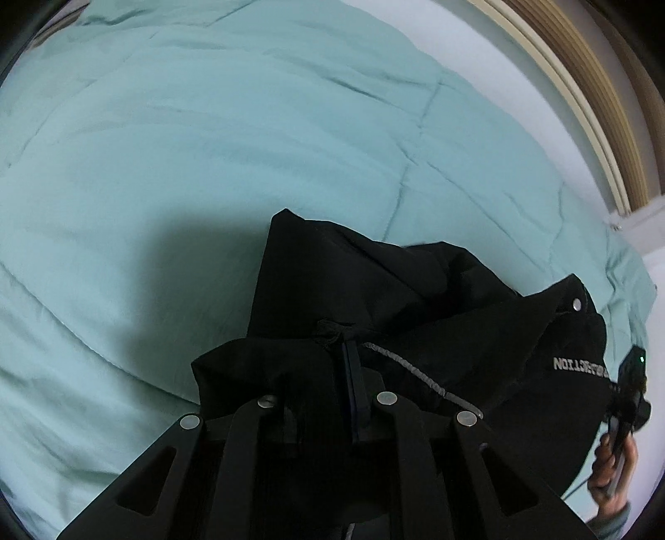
[INFO] nearer item, the spot at pixel column 205, row 423 vs the spot at pixel column 211, row 162: the spot at pixel column 205, row 423
[INFO] closer to viewer the spot at pixel column 189, row 98 vs the spot at pixel column 512, row 130: the spot at pixel column 189, row 98
[INFO] the spot at pixel column 322, row 418 z-depth: 7.9 cm
[INFO] direct distance the spot at pixel column 322, row 418–the spot at pixel column 512, row 130: 60.0 cm
[INFO] point-to-point distance the spot at pixel column 211, row 162–the spot at pixel column 168, row 204: 4.7 cm
[INFO] dist the spot at pixel column 189, row 98 to the spot at pixel column 528, row 283: 51.5 cm
